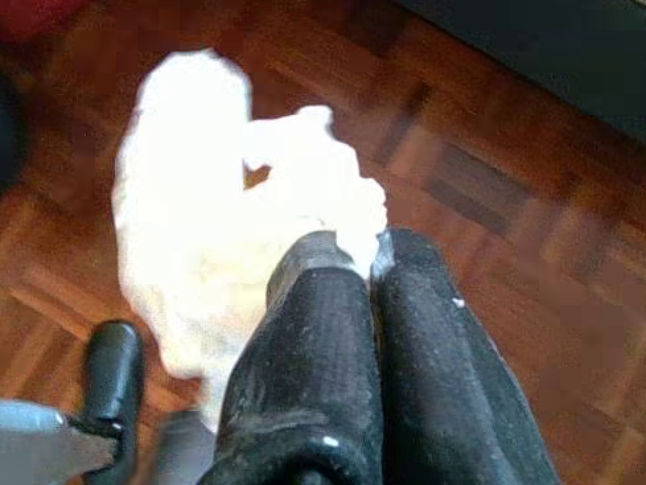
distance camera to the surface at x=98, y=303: 26.3in
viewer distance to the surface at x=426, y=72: 27.5in
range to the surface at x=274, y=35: 27.7in
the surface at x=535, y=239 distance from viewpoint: 27.7in
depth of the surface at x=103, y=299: 26.3in
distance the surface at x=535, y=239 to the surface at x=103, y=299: 22.1in
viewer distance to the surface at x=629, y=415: 27.7in
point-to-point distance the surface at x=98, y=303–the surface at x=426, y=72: 20.3in
